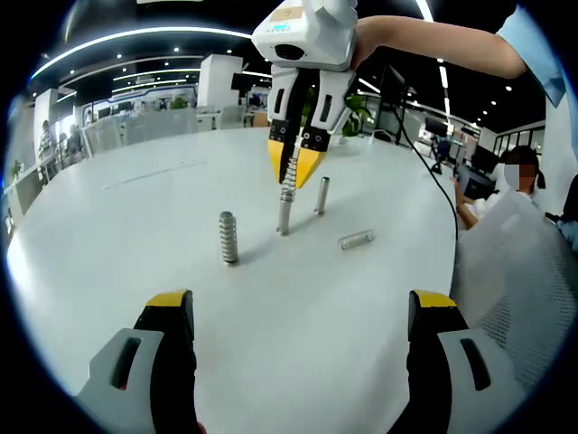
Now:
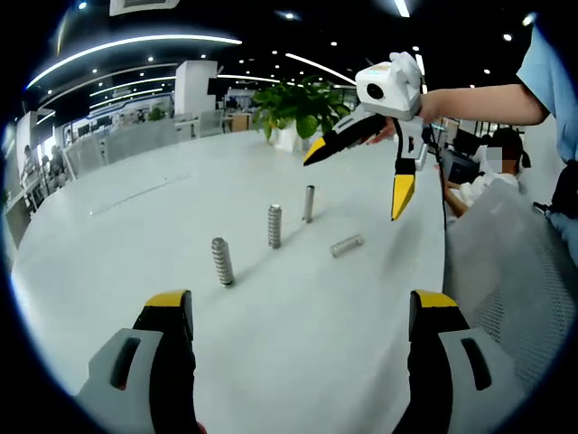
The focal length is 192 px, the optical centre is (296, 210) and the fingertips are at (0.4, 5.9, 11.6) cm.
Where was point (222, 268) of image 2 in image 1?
[227, 244]
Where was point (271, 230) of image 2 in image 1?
[281, 216]
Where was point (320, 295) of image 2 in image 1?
[324, 285]
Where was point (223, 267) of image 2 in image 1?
[228, 242]
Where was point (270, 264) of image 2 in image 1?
[277, 250]
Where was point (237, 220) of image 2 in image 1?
[248, 205]
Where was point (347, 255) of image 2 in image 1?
[356, 250]
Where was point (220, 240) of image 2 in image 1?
[229, 215]
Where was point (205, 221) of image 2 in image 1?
[215, 204]
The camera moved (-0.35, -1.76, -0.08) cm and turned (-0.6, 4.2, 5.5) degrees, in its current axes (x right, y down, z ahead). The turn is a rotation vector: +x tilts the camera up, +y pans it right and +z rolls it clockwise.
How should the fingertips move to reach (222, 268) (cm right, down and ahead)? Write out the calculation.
Match in image 1: (227, 244)
Lens distortion: too large to triangulate
Estimated depth ≈ 16.8 cm
Right of the camera ≈ -7.1 cm
Down from the camera ≈ 5.6 cm
From the fingertips = (right, down, depth) - fingertips = (-7.1, 5.6, 16.8) - (0.4, 5.9, 11.6) = (-7.5, -0.3, 5.2) cm
Is that point where the fingertips would close? no
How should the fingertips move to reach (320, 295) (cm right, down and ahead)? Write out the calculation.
Match in image 1: (324, 285)
Lens distortion: too large to triangulate
Estimated depth ≈ 18.3 cm
Right of the camera ≈ 2.4 cm
Down from the camera ≈ 8.7 cm
From the fingertips = (right, down, depth) - fingertips = (2.4, 8.7, 18.3) - (0.4, 5.9, 11.6) = (2.0, 2.8, 6.7) cm
Is that point where the fingertips would close? no
